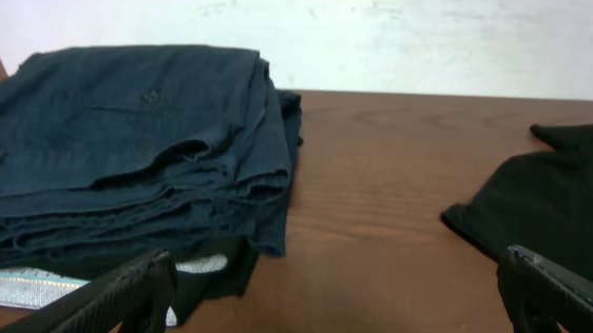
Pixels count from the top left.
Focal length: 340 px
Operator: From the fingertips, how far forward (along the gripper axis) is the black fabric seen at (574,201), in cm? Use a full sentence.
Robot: Depth-wise, along the approach, the black fabric seen at (574,201) lies in front of the fingers by 23.4cm.
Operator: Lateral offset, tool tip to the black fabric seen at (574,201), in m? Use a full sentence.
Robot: Seen from the wrist camera, the black fabric seen at (574,201) is offset from the fingertips by 0.255m right.
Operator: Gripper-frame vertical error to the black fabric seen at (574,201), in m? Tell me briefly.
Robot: Move the gripper 0.147m down.
